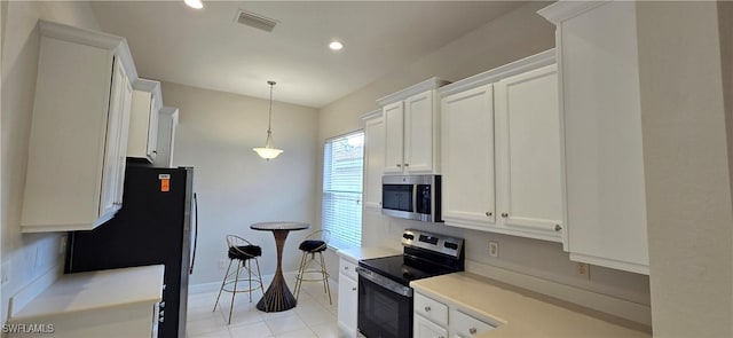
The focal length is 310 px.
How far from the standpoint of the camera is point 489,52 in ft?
8.09

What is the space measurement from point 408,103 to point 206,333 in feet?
9.70

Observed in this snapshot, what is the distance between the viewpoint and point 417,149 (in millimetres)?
2602

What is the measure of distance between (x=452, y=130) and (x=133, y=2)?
8.26ft

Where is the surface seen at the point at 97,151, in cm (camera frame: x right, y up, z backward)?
(-143, 9, -166)

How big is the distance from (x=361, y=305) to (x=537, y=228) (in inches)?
62.6

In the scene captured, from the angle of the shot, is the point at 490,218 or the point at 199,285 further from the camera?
the point at 199,285

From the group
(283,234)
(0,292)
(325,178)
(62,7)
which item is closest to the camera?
(0,292)

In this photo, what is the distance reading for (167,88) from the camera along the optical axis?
4.13 metres

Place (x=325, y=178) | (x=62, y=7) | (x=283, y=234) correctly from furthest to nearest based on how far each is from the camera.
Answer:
(x=325, y=178) > (x=283, y=234) > (x=62, y=7)

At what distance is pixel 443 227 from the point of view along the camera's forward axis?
8.92ft

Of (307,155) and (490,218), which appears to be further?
(307,155)

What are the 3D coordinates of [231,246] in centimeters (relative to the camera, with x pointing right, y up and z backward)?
(-157, -91, -367)

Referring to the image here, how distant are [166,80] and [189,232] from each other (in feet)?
7.99

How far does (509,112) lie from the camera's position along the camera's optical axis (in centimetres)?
195

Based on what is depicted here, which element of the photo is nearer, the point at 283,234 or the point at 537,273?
the point at 537,273

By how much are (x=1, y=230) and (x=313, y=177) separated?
3922mm

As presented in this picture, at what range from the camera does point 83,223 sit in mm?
1645

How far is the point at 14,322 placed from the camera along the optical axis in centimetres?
148

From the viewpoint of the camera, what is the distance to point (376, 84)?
3.87 metres

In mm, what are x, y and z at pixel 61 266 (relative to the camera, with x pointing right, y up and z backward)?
(-2141, -683, -2199)

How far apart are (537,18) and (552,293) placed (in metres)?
1.80

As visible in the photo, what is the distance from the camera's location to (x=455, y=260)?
2.47 meters
